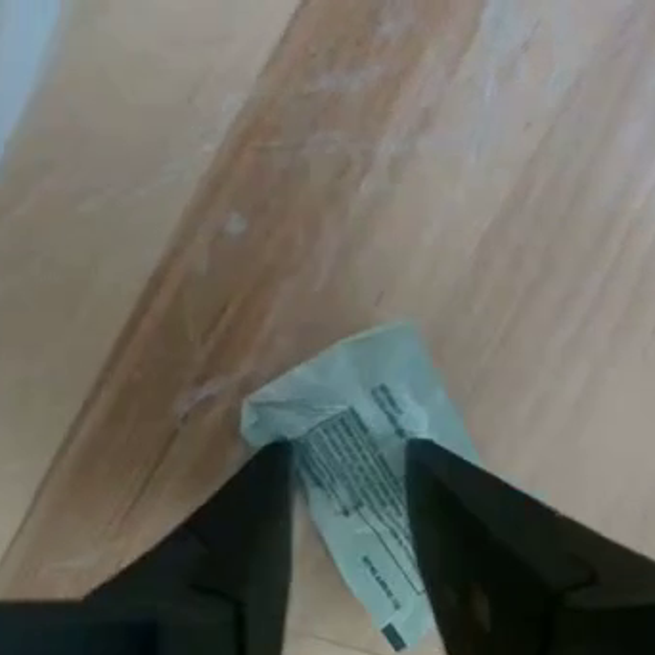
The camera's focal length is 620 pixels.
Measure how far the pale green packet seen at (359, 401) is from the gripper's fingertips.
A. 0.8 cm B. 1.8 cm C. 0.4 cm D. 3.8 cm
B
